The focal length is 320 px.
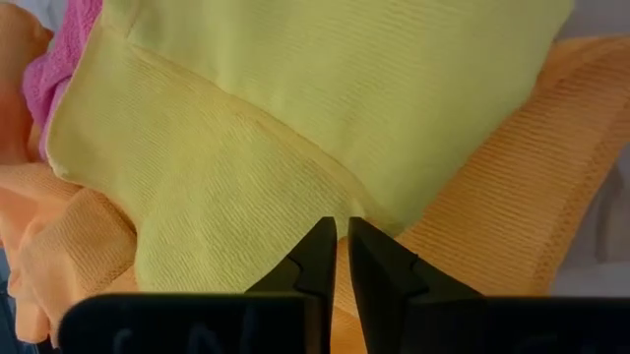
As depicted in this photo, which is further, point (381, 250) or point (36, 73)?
point (36, 73)

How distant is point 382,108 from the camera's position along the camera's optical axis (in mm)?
116

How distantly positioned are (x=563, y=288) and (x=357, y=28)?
12.2 centimetres

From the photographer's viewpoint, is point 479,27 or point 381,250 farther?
point 479,27

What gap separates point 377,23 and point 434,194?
66mm

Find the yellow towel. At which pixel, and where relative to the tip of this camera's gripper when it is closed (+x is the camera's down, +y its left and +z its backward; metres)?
(330, 201), offset (-0.011, 0.005, -0.016)

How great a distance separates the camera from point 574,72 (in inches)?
3.88

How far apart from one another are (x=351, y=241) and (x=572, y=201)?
0.072 metres

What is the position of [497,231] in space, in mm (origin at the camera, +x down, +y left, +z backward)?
(18, -62, -108)

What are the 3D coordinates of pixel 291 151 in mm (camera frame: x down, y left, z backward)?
(-12, 11, -135)

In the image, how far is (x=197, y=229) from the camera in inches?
6.07

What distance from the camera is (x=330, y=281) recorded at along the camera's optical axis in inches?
2.84

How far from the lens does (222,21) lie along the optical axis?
0.149m

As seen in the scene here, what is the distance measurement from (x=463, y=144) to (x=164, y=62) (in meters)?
0.152

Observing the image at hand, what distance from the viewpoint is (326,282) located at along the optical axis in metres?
0.064

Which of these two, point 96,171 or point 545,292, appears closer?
point 545,292

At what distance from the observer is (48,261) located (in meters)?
0.191

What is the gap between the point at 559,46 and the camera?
100 mm
